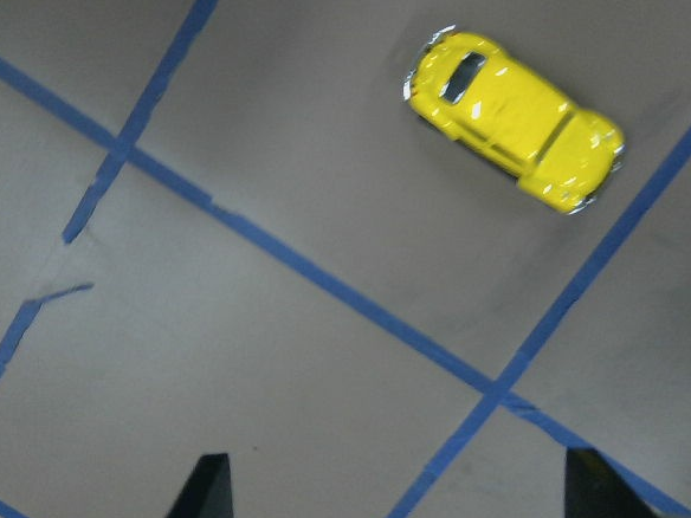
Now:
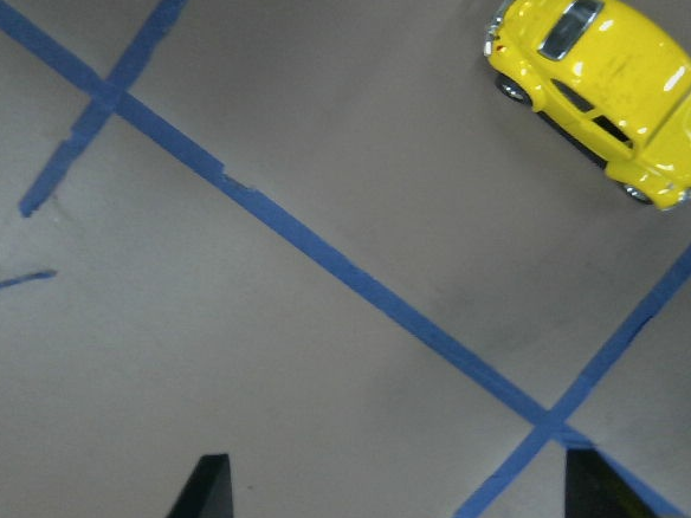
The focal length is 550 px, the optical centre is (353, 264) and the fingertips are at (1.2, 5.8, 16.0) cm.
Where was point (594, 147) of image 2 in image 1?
[504, 166]
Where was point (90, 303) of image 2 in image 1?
[120, 307]
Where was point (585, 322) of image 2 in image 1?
[517, 307]
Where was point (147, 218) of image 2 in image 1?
[157, 240]
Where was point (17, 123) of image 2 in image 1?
[55, 174]
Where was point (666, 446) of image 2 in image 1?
[602, 409]
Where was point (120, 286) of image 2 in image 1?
[141, 293]
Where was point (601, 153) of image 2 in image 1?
[510, 171]
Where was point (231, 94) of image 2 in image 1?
[213, 140]
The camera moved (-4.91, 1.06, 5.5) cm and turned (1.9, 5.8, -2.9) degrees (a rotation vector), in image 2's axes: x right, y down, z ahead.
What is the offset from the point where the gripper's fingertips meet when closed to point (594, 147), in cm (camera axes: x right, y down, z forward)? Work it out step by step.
Same point in image 1: (504, 166)
Lens distortion: small
With the camera's turn undone = (504, 166) rotated by (-1.9, -5.8, 2.9) degrees = (449, 193)
Parallax in x = 449 - 594 = -145 px
Pixels from centre = 449 - 353 = 96 px
Depth = (focal length * move right - pixels from centre * move ahead) / parallax = (550 * (-4.91) - 96 * 5.5) / (-145) = (-2700.5 - 528) / (-145) = -3228.5 / (-145) = 22.3 cm
Right of the camera = (x - centre x) * depth / focal length = (594 - 353) * 22.3 / 550 = 9.8 cm
Down from the camera = (y - centre y) * depth / focal length = (147 - 264) * 22.3 / 550 = -4.7 cm
From the fingertips = (right, down, depth) - fingertips = (9.8, -4.7, 22.3) - (1.2, 5.8, 16.0) = (8.6, -10.5, 6.3) cm
Between the fingers? no
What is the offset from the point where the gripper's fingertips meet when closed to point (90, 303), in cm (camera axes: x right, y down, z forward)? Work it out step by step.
Same point in image 1: (120, 307)
Lens distortion: small
With the camera's turn undone = (120, 307) rotated by (-1.9, -5.8, 2.9) degrees = (48, 314)
Parallax in x = 48 - 90 = -42 px
Pixels from centre = 48 - 353 = -305 px
Depth = (focal length * move right - pixels from centre * move ahead) / parallax = (550 * (-4.91) - (-305) * 5.5) / (-42) = (-2700.5 - (-1677.5)) / (-42) = -1023 / (-42) = 24.4 cm
Right of the camera = (x - centre x) * depth / focal length = (90 - 353) * 24.4 / 550 = -11.7 cm
Down from the camera = (y - centre y) * depth / focal length = (303 - 264) * 24.4 / 550 = 1.7 cm
From the fingertips = (right, down, depth) - fingertips = (-11.7, 1.7, 24.4) - (1.2, 5.8, 16.0) = (-12.9, -4.1, 8.4) cm
Between the fingers? no
